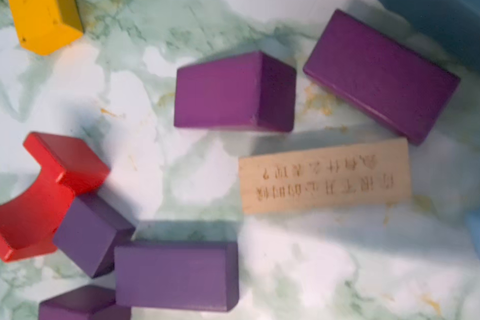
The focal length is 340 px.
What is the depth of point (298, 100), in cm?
16.7
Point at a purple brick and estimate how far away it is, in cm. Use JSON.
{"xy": [367, 70], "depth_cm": 14.6}
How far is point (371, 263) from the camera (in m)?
0.16
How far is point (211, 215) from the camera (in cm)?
17.6
